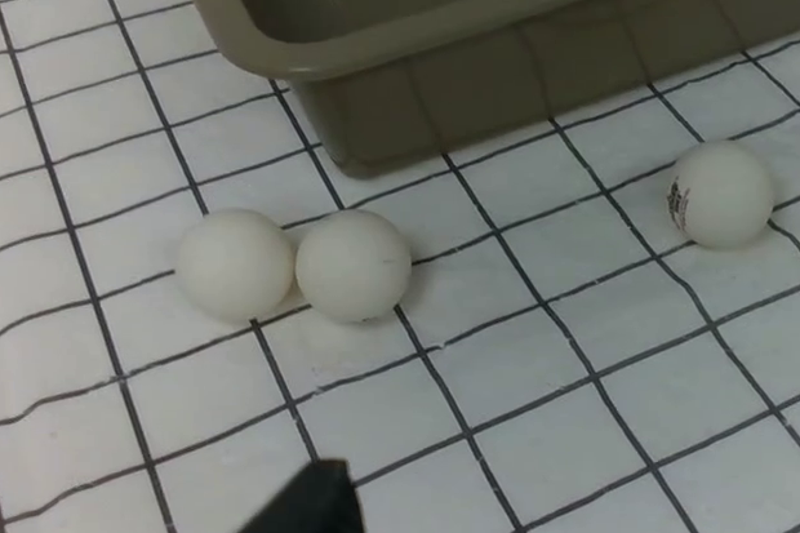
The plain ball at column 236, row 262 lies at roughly 41 centimeters from the camera.
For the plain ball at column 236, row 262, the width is 4 centimeters.
